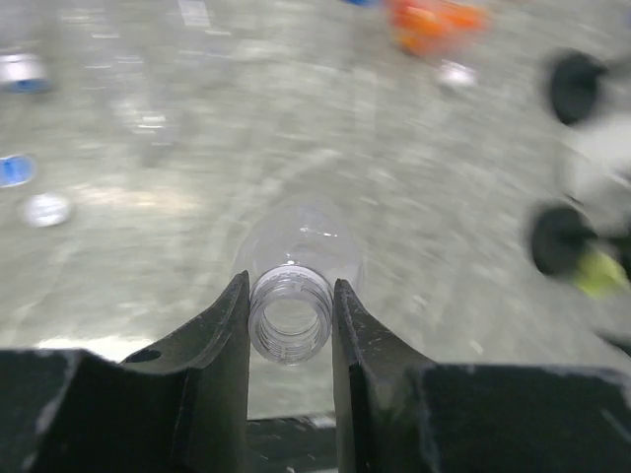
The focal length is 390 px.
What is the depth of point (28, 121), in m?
0.374
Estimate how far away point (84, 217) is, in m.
0.384
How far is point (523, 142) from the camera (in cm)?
54.6
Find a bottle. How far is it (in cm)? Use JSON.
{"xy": [123, 83], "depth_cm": 40.0}
